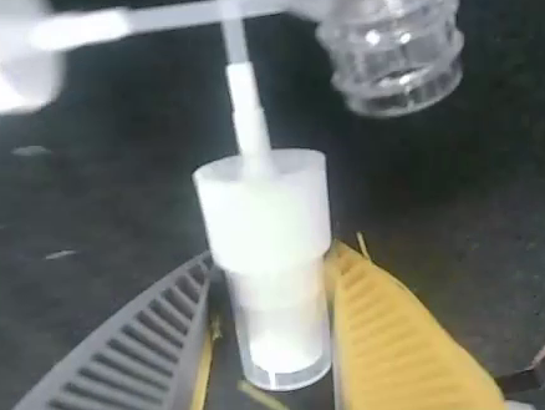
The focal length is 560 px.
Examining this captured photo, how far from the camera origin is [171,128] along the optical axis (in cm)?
13.1

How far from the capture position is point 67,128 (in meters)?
0.131

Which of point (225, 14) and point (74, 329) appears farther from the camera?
point (74, 329)

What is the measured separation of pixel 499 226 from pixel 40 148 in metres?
0.117

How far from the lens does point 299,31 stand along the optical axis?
12.0 centimetres

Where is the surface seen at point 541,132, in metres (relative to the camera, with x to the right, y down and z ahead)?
(0.066, -0.018, 0.135)

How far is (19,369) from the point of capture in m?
0.169

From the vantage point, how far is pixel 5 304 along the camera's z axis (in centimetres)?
15.7

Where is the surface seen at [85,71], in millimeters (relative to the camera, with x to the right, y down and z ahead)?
(-40, -29, 124)

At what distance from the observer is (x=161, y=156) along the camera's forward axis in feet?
0.444

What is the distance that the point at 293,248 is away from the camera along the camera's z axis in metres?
0.111

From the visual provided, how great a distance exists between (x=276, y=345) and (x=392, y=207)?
4.9cm

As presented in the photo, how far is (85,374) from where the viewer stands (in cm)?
9.2

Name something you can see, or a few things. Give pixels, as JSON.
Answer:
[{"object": "clear topless bottle", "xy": [391, 41]}]

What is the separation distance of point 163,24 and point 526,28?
0.260ft

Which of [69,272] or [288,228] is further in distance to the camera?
[69,272]

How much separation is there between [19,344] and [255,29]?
11.1 centimetres
